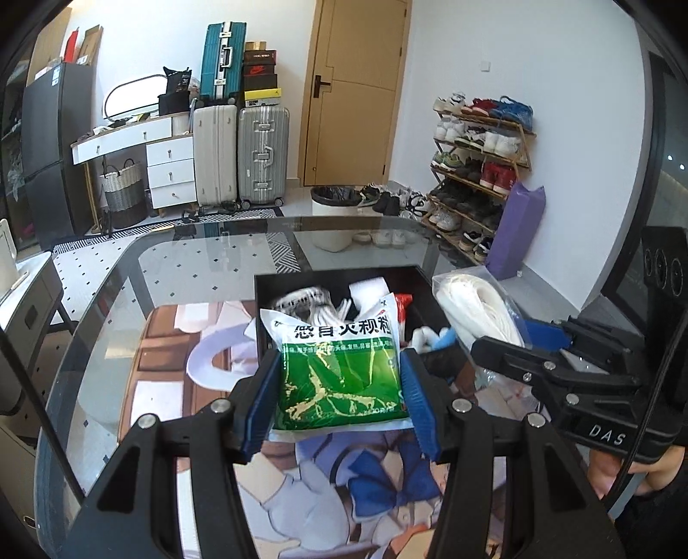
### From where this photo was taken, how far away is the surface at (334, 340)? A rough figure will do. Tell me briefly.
Approximately 12cm.

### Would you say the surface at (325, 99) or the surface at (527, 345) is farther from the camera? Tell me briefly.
The surface at (325, 99) is the more distant one.

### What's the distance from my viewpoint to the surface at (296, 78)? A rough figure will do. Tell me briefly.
About 166cm from the camera.

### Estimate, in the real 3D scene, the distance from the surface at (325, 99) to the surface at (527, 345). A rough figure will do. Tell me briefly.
roughly 240cm

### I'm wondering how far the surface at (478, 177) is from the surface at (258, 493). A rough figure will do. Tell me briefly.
Somewhere around 170cm.

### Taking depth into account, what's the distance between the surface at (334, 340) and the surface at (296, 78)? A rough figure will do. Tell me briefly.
Approximately 235cm.

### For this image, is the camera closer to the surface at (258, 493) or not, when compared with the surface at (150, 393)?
yes

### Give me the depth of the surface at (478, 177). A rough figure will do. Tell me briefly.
I'd say 135cm.

